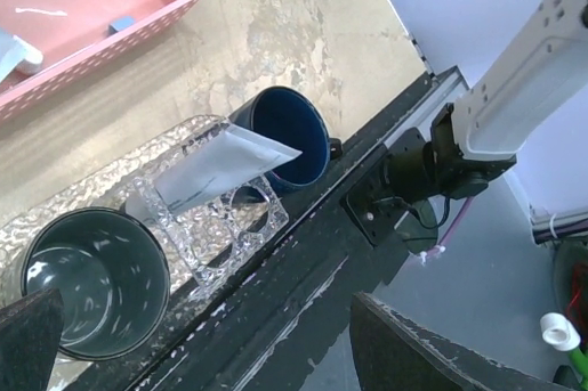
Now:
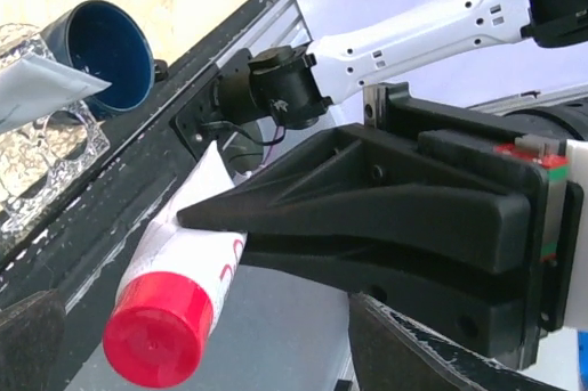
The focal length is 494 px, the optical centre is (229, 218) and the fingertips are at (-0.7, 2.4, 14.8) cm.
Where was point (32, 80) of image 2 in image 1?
[230, 151]
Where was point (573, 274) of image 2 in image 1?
out of view
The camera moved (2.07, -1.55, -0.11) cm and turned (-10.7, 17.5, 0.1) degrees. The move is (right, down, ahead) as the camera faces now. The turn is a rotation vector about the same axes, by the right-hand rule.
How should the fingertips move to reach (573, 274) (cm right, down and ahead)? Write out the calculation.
In image 1: out of view, so can't triangulate
Depth ≈ 14.0 cm
Right of the camera ≈ 9.9 cm
Down from the camera ≈ 1.6 cm
From the fingertips = (right, down, depth) - fingertips = (9.9, 1.6, 14.0) - (-0.7, 2.4, 14.8) = (10.6, -0.8, -0.8) cm
If I closed now, would that point be between the fingertips? no
